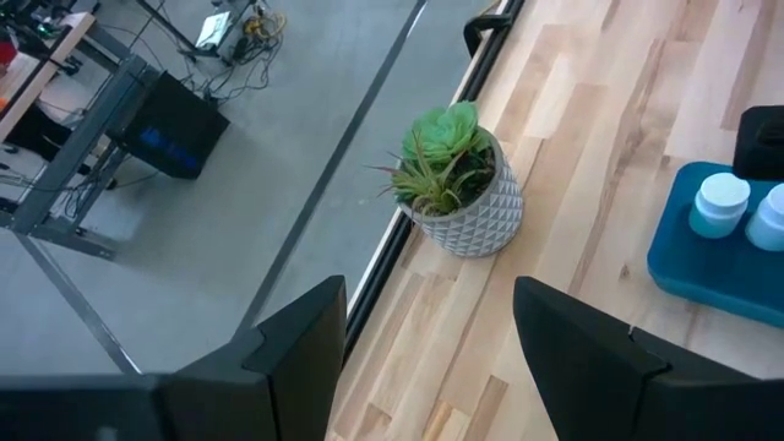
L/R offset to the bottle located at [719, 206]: right by 28.8cm
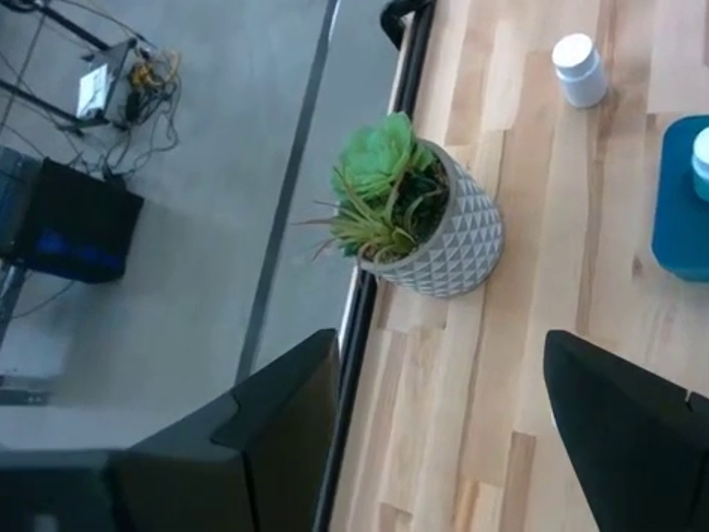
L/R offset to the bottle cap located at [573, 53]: right by 15.2cm
